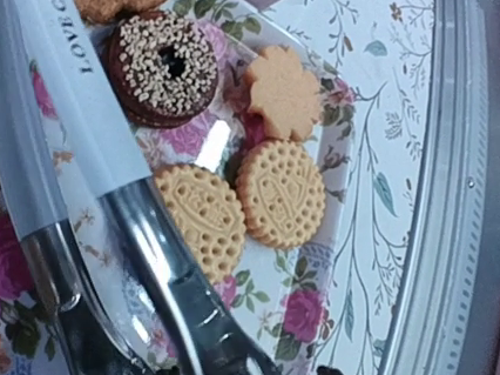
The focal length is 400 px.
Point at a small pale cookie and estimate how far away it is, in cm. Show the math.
Location: (279, 181)
Opposite edges: (268, 141), (296, 246)
Size in the image = sqrt((296 - 268)^2 + (246 - 141)^2) = 109 px
True size ≈ 4.6 cm
Depth = focal length * true size / size in the image = 400 * 4.6 / 109 = 16.9 cm
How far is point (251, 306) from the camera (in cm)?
16.8
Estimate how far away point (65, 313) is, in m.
0.101
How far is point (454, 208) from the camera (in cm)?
30.8
